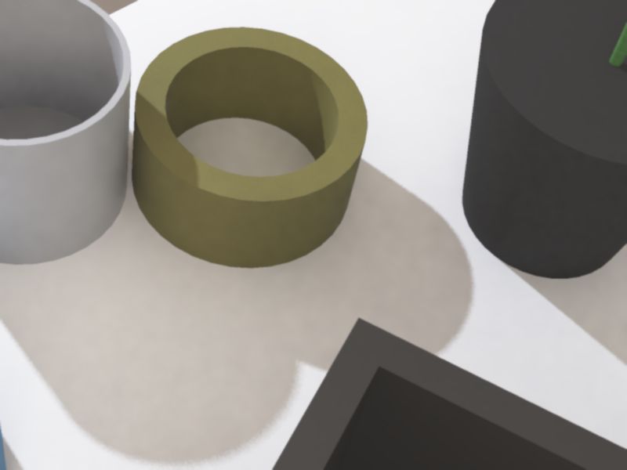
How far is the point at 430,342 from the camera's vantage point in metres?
0.524

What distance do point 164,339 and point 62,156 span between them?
90mm

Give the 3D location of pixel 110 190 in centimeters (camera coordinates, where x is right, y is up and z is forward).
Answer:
(-8.6, 1.9, 51.5)

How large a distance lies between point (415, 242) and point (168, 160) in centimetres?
12.5

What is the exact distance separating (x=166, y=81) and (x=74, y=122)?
2.40 inches

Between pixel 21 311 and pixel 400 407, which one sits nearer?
pixel 400 407

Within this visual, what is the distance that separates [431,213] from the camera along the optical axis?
568 millimetres

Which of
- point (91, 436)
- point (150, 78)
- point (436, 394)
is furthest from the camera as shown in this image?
point (150, 78)

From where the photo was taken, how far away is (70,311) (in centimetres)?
50.7

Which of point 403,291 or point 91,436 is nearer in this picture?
point 91,436

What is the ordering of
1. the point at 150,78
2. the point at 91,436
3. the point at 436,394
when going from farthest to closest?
the point at 150,78, the point at 91,436, the point at 436,394

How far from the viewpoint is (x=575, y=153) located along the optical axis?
467 mm

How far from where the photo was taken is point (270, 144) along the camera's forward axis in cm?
57.9

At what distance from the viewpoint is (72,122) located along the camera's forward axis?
0.564 metres

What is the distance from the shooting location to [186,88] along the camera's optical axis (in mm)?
549

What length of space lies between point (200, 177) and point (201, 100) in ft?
0.258

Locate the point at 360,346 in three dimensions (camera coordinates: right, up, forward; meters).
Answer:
(0.014, -0.035, 0.375)

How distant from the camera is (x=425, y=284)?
1.780ft

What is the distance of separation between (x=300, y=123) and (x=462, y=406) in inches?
9.36

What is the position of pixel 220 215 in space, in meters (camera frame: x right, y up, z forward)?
(-0.039, 0.008, 0.504)

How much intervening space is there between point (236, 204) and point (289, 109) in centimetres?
9.1

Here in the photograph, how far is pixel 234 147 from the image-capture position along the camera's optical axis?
0.574 meters

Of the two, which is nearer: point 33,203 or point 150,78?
point 33,203
